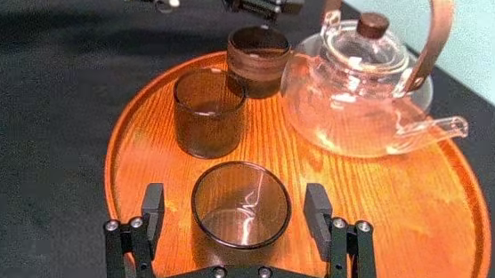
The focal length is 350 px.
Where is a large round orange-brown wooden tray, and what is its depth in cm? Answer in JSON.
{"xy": [421, 199], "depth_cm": 30.4}
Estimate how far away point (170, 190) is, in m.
0.30
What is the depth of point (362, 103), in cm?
30.6
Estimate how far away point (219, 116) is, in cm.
29.9
